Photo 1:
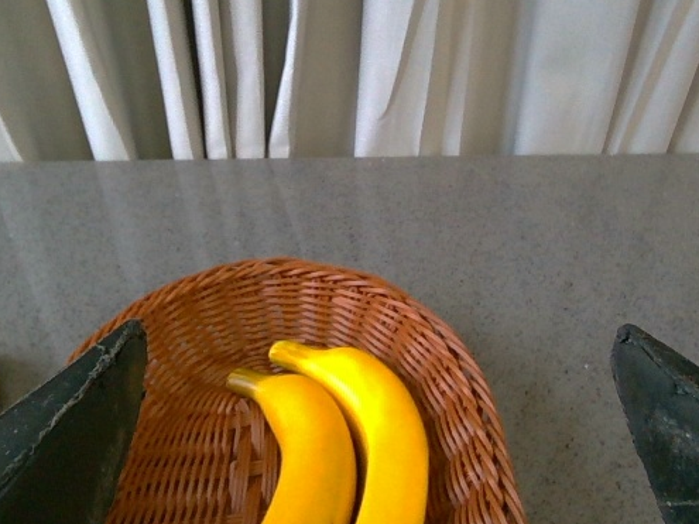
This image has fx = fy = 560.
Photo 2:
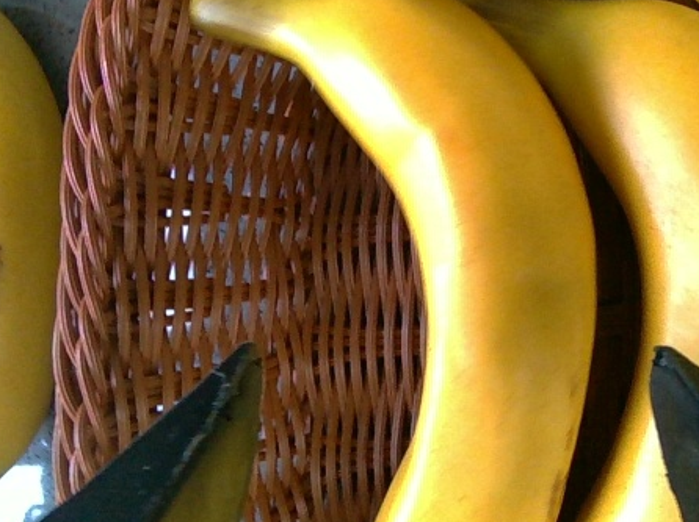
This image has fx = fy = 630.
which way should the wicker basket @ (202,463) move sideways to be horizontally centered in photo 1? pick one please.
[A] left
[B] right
B
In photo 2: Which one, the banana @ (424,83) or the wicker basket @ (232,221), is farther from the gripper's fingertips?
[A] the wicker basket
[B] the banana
A
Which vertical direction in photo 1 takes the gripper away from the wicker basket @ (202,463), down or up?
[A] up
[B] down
A
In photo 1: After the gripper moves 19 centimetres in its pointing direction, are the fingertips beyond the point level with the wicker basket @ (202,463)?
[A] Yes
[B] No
A
